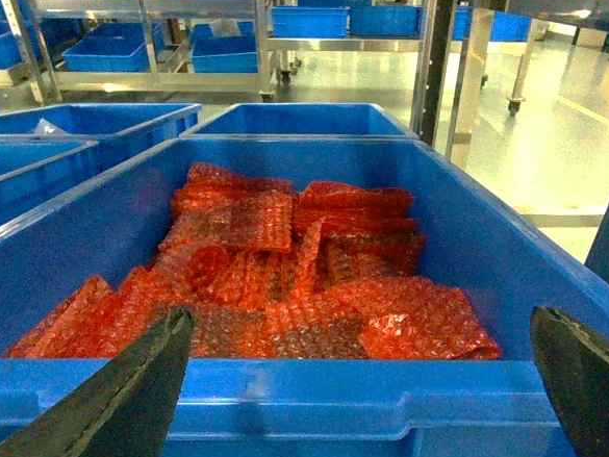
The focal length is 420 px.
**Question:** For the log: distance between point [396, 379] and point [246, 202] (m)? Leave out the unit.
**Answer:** 0.385

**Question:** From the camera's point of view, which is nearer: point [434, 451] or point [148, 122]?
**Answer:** point [434, 451]

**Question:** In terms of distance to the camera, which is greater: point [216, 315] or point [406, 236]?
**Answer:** point [406, 236]

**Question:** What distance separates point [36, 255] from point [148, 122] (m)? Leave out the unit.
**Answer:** 0.515

